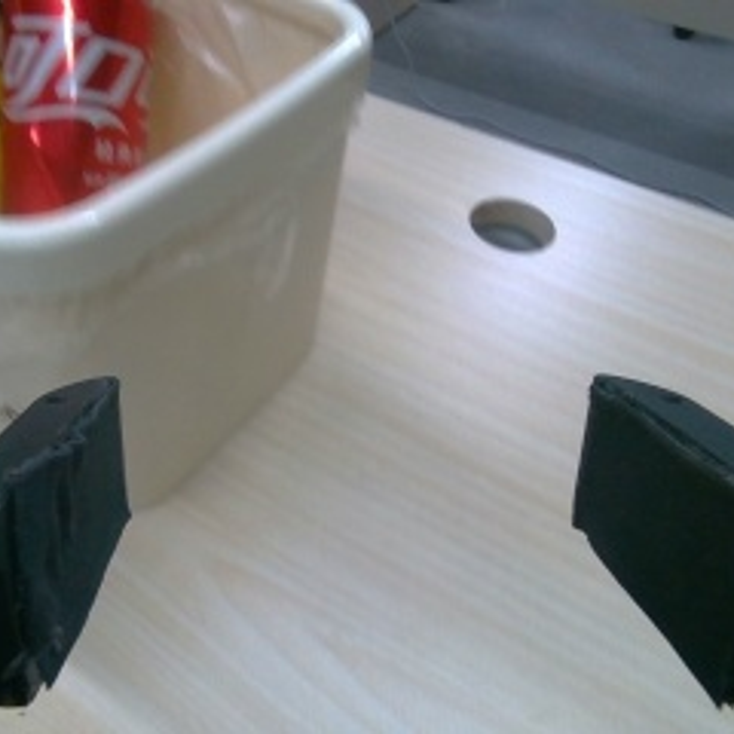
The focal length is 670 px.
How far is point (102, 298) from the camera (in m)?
0.16
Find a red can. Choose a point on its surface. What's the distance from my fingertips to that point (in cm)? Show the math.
Where the fingertips would meet: at (342, 405), depth ≈ 11.2 cm
Red can: at (77, 41), depth ≈ 23.7 cm
Ahead = object depth - fingertip depth = 23.7 - 11.2 = 12.5 cm
Right of the fingertips ≈ -8.5 cm
Down from the fingertips ≈ -12.3 cm
Straight-line distance = √(ahead² + right² + down²) = √(12.5² + (-8.5)² + (-12.3)²) = 19.5 cm
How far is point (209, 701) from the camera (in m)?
0.22
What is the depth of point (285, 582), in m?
0.25
